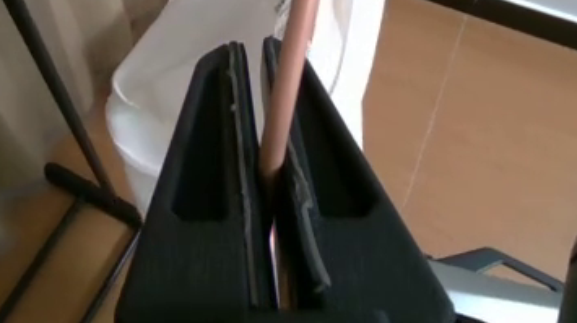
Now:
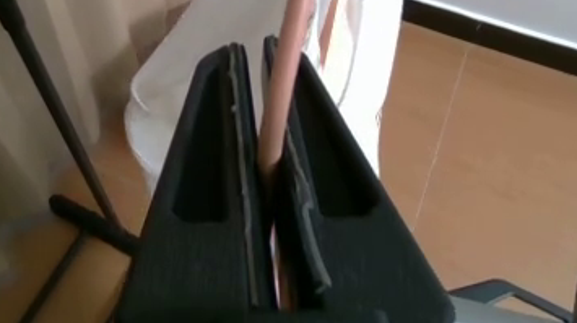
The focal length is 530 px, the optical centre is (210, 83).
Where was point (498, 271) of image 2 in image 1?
[488, 240]
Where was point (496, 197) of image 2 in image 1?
[489, 168]
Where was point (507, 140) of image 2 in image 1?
[503, 112]
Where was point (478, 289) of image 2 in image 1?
[468, 257]
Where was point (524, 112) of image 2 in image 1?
[520, 85]
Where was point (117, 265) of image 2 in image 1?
[112, 232]
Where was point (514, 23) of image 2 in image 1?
out of view
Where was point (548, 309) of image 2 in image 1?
[538, 277]
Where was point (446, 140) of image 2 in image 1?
[441, 112]
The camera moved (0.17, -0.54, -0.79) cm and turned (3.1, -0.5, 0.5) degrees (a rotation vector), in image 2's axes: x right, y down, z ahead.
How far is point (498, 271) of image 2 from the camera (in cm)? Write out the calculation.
Match in image 1: (488, 240)
Lens distortion: small
Without the rotation = (488, 240) rotated by (-3.1, 0.5, -0.5) degrees = (500, 270)
Shift in x = 500 - 498 = 2 px, too small to triangulate
Estimated depth ≈ 116.3 cm
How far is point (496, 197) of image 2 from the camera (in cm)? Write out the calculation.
Match in image 1: (489, 168)
Lens distortion: small
Without the rotation = (489, 168) rotated by (-3.1, 0.5, -0.5) degrees = (499, 196)
Shift in x = 499 - 496 = 3 px, too small to triangulate
Estimated depth ≈ 127.1 cm
